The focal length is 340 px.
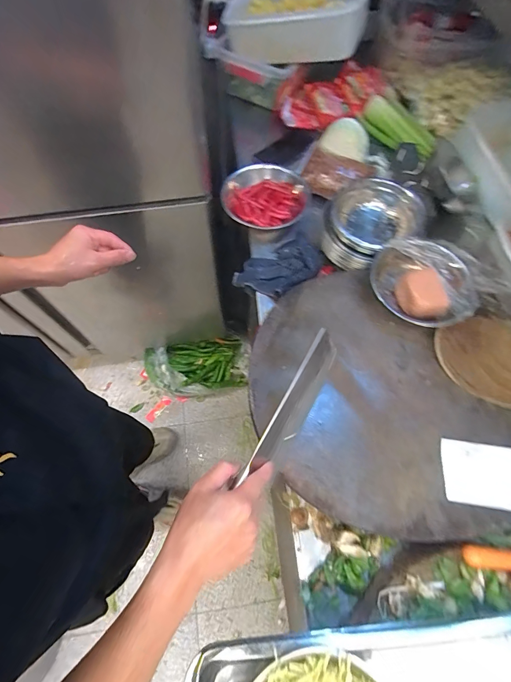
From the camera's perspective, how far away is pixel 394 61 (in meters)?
1.036

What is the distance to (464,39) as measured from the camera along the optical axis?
87.8 cm

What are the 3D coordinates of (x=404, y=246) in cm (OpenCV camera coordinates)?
(26.2, -16.7, 60.9)

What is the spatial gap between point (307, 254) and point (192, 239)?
25.84 inches

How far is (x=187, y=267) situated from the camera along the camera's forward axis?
1.264 metres

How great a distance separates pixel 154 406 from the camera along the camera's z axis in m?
1.426

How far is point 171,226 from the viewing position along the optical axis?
1.218 metres

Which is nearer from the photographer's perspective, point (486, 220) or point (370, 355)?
point (370, 355)

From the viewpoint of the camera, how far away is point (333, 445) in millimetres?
509

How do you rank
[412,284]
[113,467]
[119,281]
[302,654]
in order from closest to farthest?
[302,654] → [113,467] → [412,284] → [119,281]

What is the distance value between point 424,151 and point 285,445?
2.524 feet

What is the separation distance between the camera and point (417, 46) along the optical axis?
1023 millimetres

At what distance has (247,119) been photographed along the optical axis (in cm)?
93.8

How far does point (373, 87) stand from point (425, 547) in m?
1.065

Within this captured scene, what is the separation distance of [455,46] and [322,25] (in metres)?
0.461

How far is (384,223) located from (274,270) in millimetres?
239

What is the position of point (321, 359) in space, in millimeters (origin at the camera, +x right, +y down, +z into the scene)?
(87, 24, 459)

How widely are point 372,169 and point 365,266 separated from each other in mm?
257

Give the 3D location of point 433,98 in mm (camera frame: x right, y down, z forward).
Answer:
(468, -638, 895)

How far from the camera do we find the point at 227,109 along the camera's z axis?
93.9 cm

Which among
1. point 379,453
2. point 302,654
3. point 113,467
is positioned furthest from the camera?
point 379,453

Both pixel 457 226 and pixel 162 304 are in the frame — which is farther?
pixel 162 304

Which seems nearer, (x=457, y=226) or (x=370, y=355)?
(x=370, y=355)
